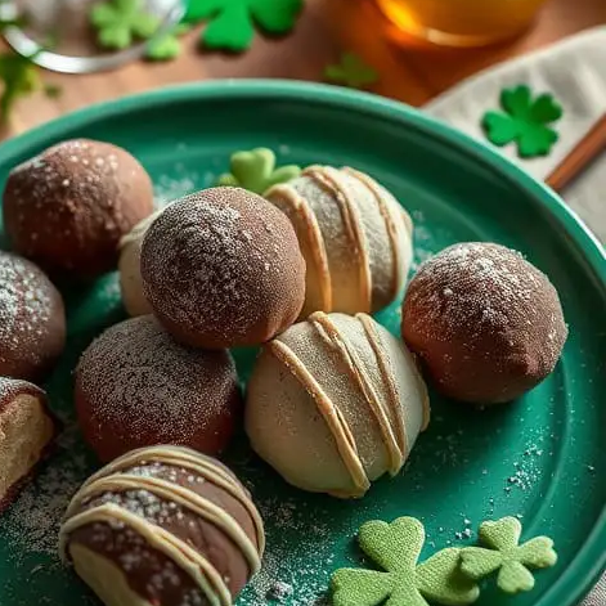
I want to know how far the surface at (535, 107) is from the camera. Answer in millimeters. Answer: Its depth is about 623 millimeters.
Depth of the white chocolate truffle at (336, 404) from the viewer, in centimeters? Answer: It's about 53.5 centimeters away.
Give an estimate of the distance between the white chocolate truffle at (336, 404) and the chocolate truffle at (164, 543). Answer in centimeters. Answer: Estimated: 5.8 centimeters.
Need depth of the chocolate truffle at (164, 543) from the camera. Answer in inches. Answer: Maybe 19.9 inches.
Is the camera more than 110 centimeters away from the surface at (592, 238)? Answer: No.
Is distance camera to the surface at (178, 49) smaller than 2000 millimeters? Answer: Yes.
